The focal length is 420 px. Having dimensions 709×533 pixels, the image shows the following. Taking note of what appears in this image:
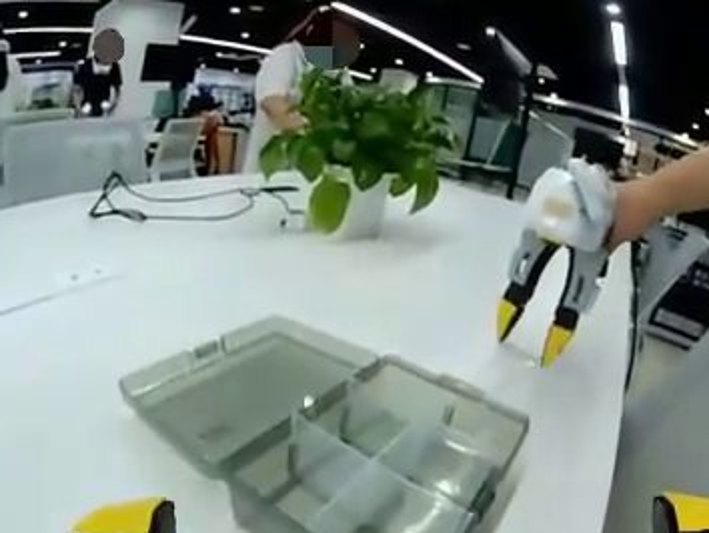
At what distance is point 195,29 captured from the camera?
15.190 ft

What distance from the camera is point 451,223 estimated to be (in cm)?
104.6

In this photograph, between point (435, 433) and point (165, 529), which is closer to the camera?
point (165, 529)

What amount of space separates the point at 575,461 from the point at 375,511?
16.9cm

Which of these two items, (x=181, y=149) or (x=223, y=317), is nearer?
(x=223, y=317)

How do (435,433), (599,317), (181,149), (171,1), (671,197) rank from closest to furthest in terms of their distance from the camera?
(435,433) < (671,197) < (599,317) < (181,149) < (171,1)

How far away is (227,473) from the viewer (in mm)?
184

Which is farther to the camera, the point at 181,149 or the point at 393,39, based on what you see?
the point at 393,39

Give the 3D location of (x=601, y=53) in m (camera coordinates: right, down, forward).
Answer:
(2.780, -2.653, 3.917)

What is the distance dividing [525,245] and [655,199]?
0.479 feet

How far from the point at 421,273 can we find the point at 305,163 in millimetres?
273

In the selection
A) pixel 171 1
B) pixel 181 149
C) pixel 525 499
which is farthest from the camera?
pixel 171 1

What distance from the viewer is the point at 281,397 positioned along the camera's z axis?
0.277 meters

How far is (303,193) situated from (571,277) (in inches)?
33.44

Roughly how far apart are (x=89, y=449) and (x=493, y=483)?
0.258 m

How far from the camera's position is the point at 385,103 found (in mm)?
689

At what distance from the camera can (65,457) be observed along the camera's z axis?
0.210 meters

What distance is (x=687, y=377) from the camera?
0.902 feet

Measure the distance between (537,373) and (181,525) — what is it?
360 mm

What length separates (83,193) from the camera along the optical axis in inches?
37.07

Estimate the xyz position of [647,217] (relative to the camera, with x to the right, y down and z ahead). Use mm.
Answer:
(282, -57, 339)

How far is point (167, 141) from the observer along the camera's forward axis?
8.596ft

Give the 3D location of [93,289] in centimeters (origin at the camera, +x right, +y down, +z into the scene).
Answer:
(-32.0, 1.7, 44.3)
